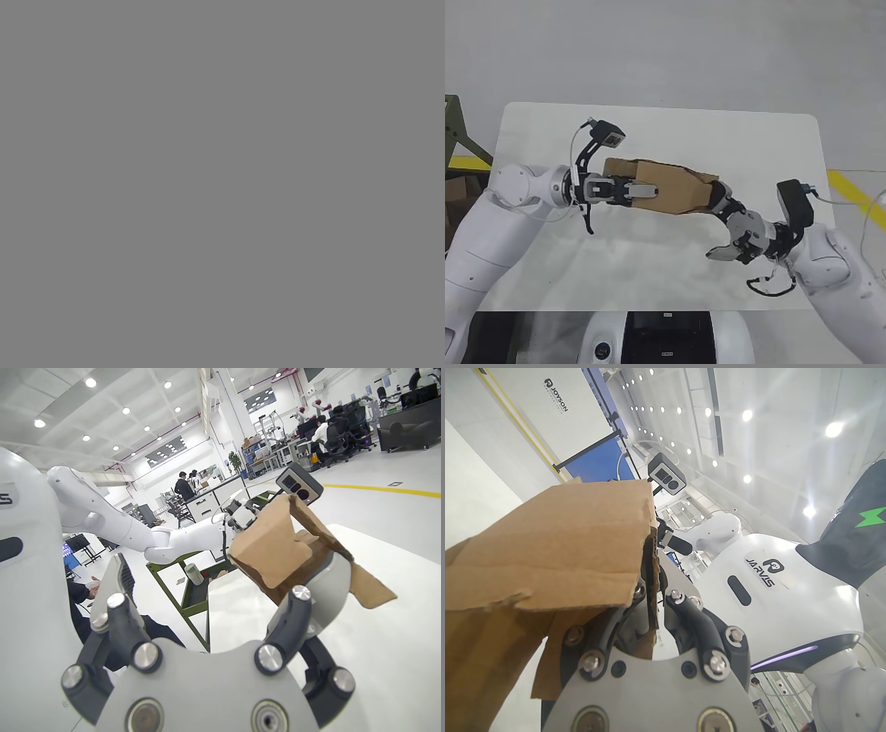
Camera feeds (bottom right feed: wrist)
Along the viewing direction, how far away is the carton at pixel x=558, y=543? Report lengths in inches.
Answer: It's about 2.9 inches away.
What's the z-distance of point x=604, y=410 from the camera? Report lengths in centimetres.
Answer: That's 231.2 centimetres.
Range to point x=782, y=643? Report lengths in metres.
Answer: Roughly 0.261 metres.
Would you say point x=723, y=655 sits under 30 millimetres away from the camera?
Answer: no
